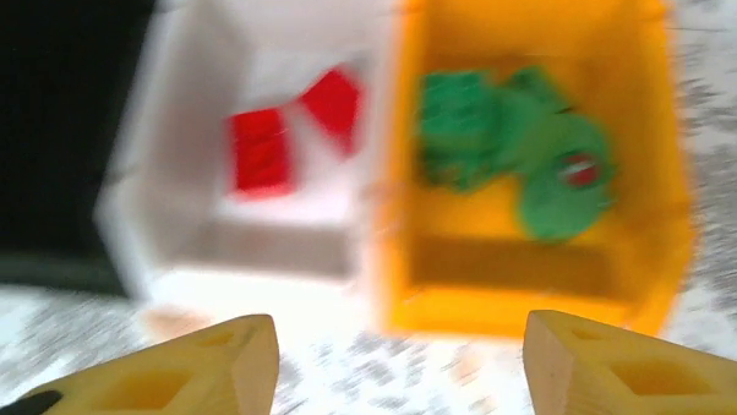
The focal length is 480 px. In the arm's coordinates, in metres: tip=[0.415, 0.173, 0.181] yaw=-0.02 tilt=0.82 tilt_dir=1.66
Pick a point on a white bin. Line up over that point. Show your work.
White bin: at (184, 104)
Going straight down, the gripper lands at: (433, 338)
Gap right in the picture ≈ -0.121 m
Gap up in the picture ≈ 0.113 m
Picture right, in the arm's axes = (cos(yaw), sin(yaw)) = (cos(-0.02), sin(-0.02)) = (1.000, -0.020)
Picture up, in the arm's axes = (-sin(yaw), cos(yaw)) = (0.020, 1.000)
Move = gap right · picture right + gap up · picture up = -0.121 · (1.000, -0.020) + 0.113 · (0.020, 1.000) = (-0.119, 0.115) m
New position = tip + move = (0.415, 0.173) + (-0.119, 0.115) = (0.296, 0.288) m
Length of the move = √((-0.119)² + 0.115²) = 0.165 m
Lined up already (within 0.02 m)? 0.165 ≥ 0.02, so no
